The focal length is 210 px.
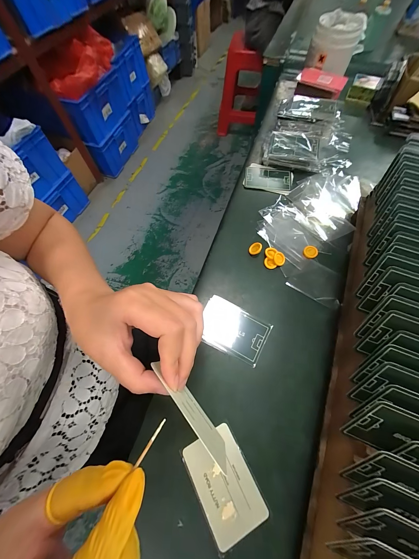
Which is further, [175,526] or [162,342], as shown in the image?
[175,526]

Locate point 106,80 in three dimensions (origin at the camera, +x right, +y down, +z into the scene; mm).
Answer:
(-580, -1121, 1166)

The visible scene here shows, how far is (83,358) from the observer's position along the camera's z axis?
309 mm

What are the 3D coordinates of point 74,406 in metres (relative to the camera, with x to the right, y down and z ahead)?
(-0.188, 0.177, 0.288)

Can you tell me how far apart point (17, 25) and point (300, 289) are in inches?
56.53

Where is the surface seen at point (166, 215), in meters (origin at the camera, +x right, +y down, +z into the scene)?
(-0.275, -0.408, 1.311)

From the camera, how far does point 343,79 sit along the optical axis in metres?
0.444

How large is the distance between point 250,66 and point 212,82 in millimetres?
902

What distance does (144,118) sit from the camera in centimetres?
163.5

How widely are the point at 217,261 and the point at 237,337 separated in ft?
0.384

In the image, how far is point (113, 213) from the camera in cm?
130.7

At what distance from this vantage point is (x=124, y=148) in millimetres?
1474

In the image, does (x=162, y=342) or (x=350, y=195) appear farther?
(x=350, y=195)

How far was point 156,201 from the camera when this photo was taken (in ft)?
4.492

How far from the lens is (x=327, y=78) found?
437 mm

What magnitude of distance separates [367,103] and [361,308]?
0.571m

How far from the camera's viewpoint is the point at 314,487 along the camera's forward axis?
190mm

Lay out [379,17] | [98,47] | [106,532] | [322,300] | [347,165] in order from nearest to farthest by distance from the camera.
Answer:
1. [106,532]
2. [322,300]
3. [347,165]
4. [379,17]
5. [98,47]

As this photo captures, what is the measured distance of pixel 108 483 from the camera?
0.116m

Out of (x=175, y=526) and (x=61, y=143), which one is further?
(x=61, y=143)

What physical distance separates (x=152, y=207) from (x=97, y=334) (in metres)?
1.301

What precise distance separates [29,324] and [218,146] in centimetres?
179.3

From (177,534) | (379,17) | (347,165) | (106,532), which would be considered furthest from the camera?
(379,17)
